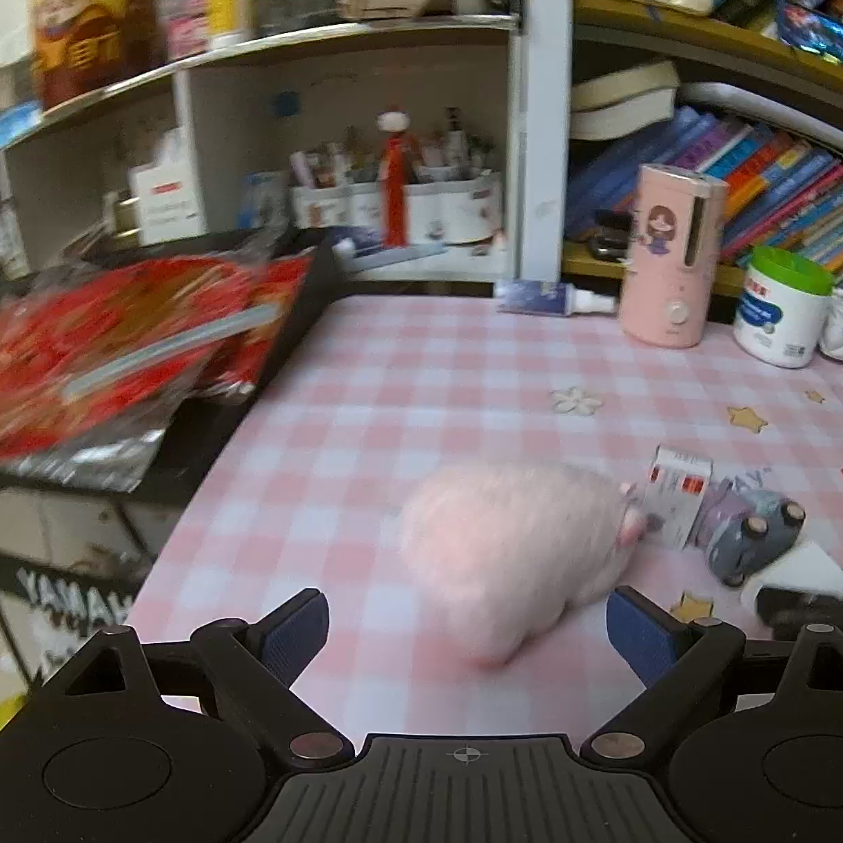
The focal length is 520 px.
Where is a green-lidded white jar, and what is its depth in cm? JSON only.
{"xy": [786, 289], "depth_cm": 39.3}
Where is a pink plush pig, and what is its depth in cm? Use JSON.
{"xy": [503, 541], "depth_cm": 19.3}
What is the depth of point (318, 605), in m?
0.13
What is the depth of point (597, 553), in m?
0.21
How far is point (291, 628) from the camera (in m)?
0.11
